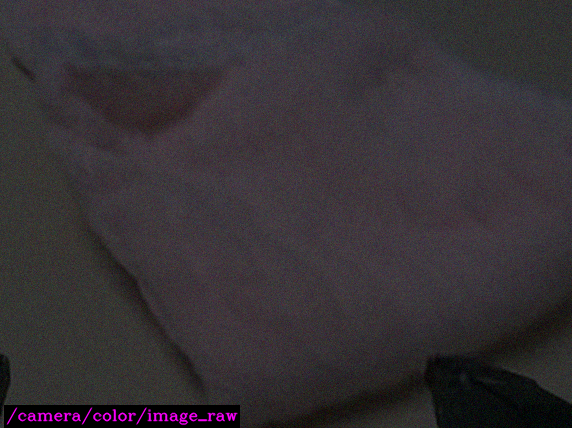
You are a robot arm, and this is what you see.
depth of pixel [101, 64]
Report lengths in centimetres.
23.7
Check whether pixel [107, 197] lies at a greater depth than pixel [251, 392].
Yes
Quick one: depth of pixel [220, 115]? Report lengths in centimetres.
24.4
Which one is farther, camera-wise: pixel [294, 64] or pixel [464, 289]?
pixel [294, 64]
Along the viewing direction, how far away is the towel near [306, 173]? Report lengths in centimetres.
23.7
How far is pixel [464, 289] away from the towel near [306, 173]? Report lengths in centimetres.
5.5
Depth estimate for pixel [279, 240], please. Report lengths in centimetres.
21.9
